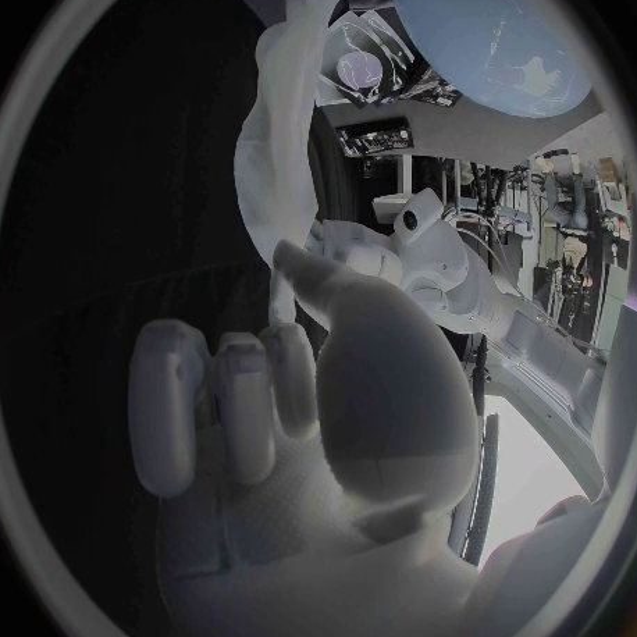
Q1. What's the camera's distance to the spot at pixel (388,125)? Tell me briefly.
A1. I'd say 13.7 inches.

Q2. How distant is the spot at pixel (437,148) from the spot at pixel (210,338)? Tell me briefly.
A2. They're about 31.6 inches apart.

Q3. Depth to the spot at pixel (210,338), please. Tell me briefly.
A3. 18.9 inches or so.

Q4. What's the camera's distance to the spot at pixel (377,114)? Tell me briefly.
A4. Looks like 13.1 inches.

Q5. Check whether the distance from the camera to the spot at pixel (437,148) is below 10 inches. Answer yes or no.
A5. no

